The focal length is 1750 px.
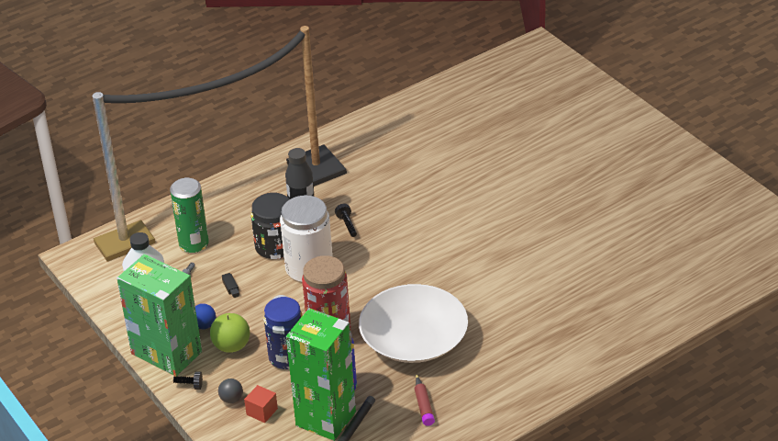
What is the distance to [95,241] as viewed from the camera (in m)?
3.08

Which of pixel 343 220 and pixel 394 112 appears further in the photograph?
pixel 394 112

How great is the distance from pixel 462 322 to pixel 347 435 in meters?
0.29

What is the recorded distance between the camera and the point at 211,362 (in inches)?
112.78

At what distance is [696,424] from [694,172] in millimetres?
658

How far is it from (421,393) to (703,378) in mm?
1111

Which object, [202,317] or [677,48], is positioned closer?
[202,317]

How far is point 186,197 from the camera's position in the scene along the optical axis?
9.780ft

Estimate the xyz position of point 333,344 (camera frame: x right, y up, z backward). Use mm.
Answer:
(-83, -185, -2610)

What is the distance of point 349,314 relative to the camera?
287.1 cm

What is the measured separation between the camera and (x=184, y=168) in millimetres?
4293

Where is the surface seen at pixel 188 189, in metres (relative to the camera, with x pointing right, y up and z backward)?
(-0.342, 0.052, -2.991)

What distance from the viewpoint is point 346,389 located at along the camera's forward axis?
270.5 cm

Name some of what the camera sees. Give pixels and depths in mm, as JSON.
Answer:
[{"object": "ball", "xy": [205, 315], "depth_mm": 2896}, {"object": "jar", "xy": [327, 287], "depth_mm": 2796}]

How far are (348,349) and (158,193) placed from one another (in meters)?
1.66

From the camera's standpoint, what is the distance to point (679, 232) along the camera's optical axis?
305.9 cm

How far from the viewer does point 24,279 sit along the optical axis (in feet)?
13.15

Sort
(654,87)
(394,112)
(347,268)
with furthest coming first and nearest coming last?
(654,87), (394,112), (347,268)
